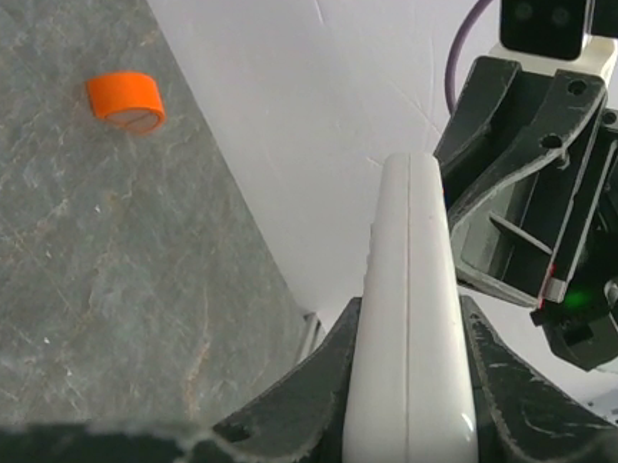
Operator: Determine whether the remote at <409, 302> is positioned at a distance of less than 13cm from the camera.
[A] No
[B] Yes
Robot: [B]
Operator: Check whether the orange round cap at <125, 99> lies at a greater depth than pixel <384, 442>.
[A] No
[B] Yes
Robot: [B]
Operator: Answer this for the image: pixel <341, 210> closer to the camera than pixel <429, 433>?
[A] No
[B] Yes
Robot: [A]
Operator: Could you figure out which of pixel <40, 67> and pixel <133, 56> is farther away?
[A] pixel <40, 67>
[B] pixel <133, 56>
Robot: [B]
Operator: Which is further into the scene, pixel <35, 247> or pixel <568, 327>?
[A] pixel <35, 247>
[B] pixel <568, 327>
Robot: [A]
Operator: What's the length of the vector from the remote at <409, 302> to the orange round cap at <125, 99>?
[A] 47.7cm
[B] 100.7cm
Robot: [A]
